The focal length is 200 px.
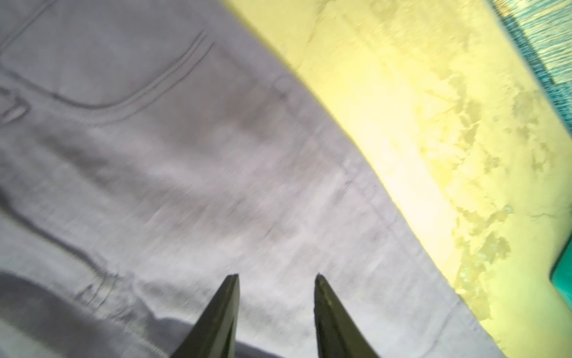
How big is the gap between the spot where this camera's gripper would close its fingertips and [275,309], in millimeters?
107

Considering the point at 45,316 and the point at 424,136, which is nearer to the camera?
the point at 45,316

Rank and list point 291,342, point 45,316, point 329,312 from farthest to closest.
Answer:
1. point 291,342
2. point 45,316
3. point 329,312

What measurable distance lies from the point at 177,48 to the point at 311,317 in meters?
0.243

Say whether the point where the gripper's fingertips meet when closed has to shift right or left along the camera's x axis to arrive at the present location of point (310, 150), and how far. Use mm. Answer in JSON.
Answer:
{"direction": "right", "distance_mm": 31}

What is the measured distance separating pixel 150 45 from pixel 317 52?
0.128 meters

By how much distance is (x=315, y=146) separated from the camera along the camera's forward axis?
0.587 ft

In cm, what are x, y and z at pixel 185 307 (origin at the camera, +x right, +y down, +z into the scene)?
(-7.2, 10.0, 15.9)

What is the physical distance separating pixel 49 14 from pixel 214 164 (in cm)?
12.8

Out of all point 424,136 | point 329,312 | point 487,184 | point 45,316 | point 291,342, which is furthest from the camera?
point 487,184

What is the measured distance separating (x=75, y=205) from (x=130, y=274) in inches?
2.28

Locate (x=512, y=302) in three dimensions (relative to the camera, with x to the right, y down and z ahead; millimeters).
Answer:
(348, 177, 294)

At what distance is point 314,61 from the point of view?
0.173 metres

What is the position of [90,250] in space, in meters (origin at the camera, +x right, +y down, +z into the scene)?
(-0.128, 0.049, 0.137)

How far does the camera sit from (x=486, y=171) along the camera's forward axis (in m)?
0.250

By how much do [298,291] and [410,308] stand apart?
5.96 inches

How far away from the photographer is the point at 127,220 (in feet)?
0.466

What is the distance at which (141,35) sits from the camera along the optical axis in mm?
135

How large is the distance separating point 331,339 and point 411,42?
25.0 cm

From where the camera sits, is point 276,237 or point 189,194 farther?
point 276,237

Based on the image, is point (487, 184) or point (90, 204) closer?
point (90, 204)

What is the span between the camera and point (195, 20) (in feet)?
0.472

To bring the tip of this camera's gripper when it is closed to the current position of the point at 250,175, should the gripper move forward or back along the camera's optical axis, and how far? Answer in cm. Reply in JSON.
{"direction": "forward", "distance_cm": 7.0}

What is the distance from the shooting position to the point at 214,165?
0.156m

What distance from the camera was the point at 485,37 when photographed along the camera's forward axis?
0.229 meters

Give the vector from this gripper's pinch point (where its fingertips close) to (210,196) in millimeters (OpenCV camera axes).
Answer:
(-51, -34, 63)

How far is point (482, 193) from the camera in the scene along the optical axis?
0.827 feet
